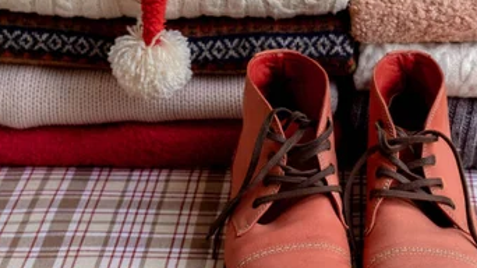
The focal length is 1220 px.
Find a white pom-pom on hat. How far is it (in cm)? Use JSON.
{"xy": [151, 63], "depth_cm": 100.2}
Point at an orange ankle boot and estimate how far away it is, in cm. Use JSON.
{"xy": [286, 203], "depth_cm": 99.7}
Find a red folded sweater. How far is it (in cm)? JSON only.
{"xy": [88, 143], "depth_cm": 109.5}
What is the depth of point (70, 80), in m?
1.08
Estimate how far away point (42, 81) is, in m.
1.08
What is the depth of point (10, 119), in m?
1.08
